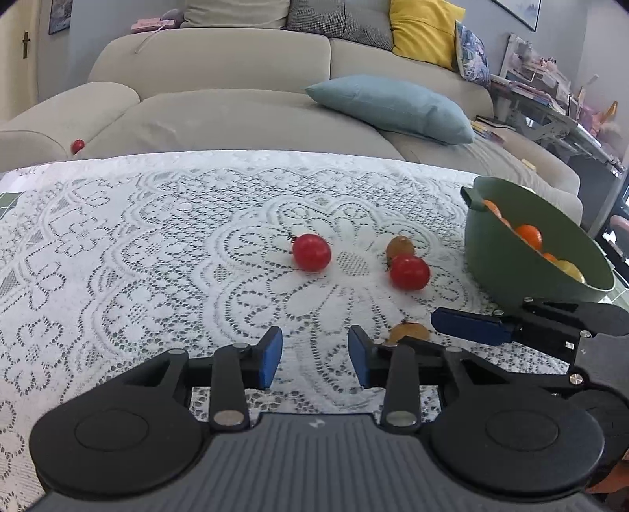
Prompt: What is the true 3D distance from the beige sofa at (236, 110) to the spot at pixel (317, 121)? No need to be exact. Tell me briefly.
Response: My estimate is 7 inches.

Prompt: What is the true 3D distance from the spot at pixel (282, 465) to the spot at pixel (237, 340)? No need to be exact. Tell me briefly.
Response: My estimate is 6 inches.

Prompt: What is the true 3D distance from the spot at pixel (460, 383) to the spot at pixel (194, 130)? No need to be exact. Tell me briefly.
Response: My estimate is 23 inches.

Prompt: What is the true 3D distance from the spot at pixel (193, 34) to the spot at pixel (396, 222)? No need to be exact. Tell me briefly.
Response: My estimate is 44 inches.

